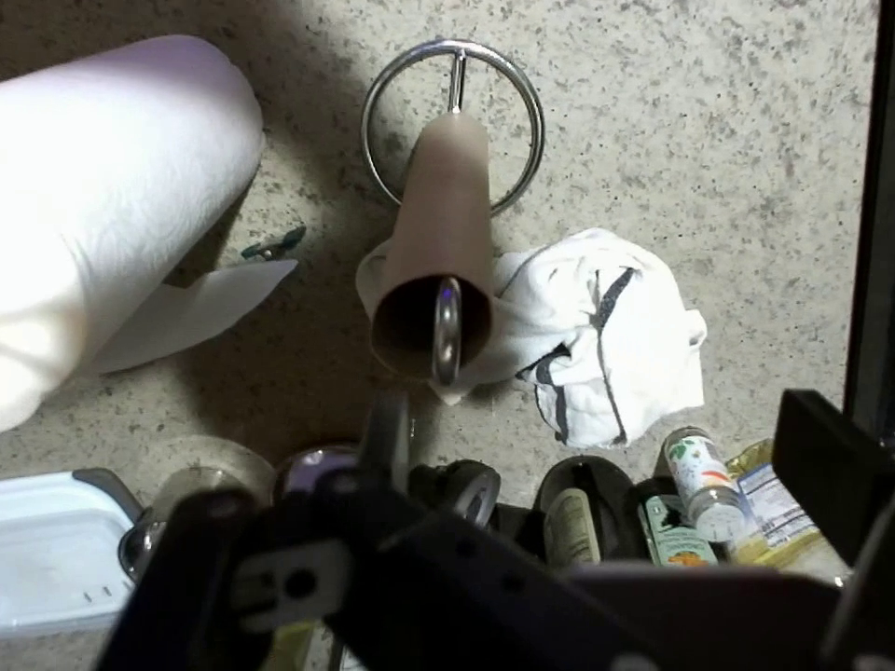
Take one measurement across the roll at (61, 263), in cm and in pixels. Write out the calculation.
True size ~ 13.1 cm
Endpoints: (6, 81), (94, 368)
Apparent size = sqrt((94 - 6)**2 + (368 - 81)**2) = 300 px
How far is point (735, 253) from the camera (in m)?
0.552
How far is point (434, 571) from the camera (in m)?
0.087
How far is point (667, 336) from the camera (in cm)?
55.9
